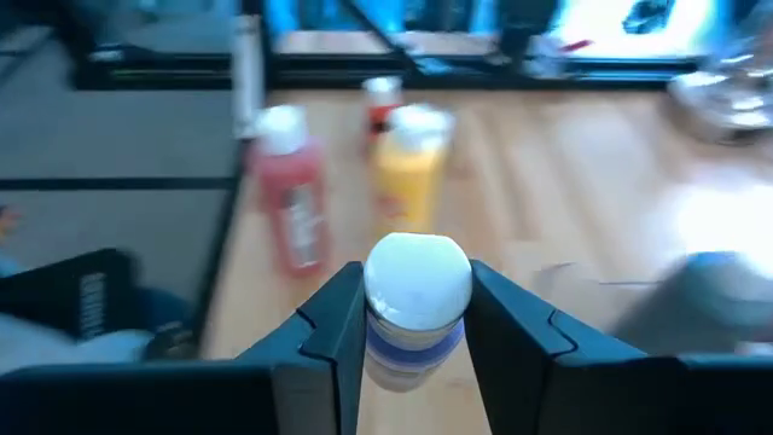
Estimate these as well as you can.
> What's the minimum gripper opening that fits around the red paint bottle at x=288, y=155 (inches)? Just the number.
1.8
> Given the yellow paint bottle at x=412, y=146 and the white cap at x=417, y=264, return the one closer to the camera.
white cap
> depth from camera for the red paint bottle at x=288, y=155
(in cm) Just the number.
26.8
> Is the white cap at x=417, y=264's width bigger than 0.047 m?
no
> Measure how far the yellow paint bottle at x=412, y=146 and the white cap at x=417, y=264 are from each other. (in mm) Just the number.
191
